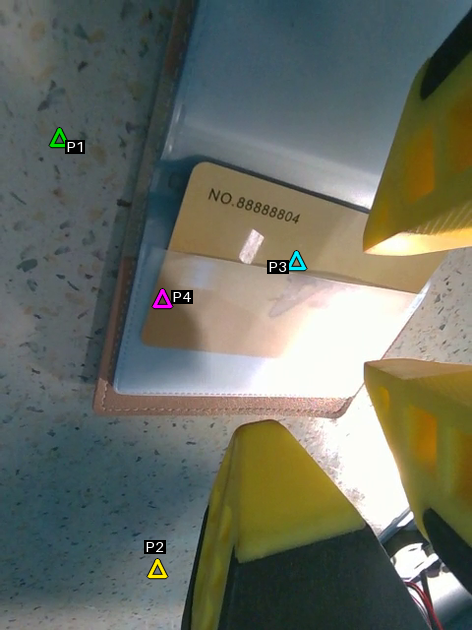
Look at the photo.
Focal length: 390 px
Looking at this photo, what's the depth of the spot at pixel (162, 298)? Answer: 0.109m
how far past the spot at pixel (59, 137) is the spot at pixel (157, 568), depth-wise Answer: 0.139m
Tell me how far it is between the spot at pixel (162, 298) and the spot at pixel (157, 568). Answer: 0.192m
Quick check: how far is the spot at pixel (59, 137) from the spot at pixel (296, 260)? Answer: 0.067m
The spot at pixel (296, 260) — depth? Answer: 0.113m
